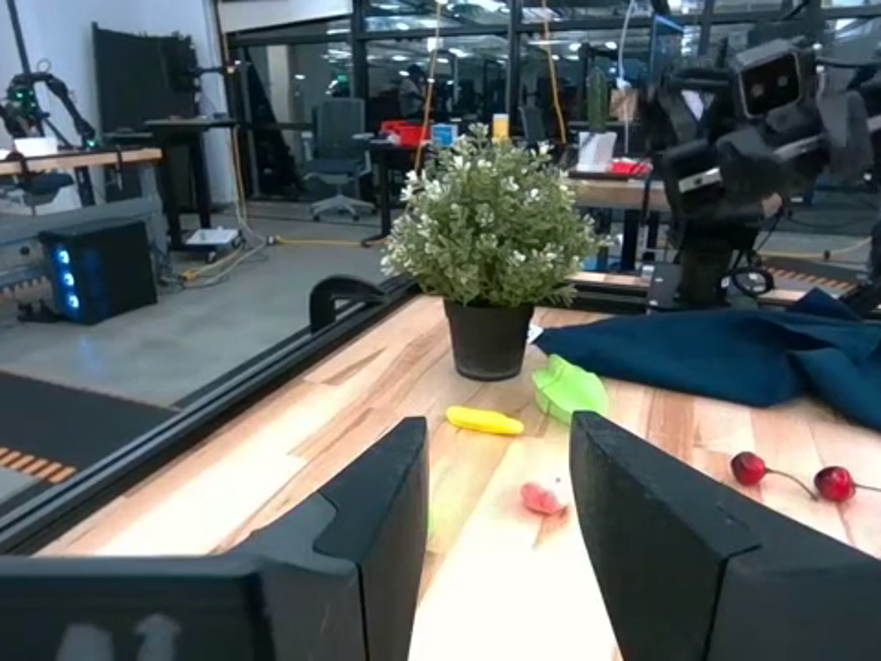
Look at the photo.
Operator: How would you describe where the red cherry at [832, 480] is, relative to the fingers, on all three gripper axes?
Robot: 24.4 centimetres to the right, 16.4 centimetres down and 23.4 centimetres forward.
